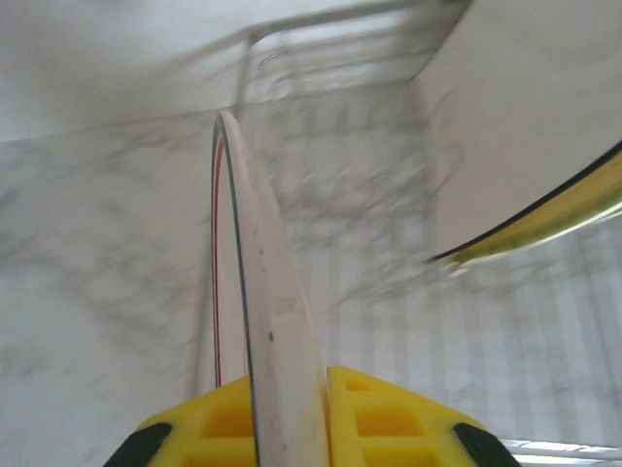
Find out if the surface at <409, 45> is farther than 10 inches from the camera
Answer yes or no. yes
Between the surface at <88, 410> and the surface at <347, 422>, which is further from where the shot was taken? The surface at <88, 410> is the farther one.
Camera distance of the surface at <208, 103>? Roughly 20.3 inches from the viewpoint.
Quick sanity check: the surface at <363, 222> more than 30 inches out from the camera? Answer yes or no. no
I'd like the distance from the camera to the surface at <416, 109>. It's about 17.4 inches away.
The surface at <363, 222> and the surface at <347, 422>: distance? Roughly 13.9 inches.
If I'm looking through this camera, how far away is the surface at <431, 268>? Roughly 14.8 inches from the viewpoint.
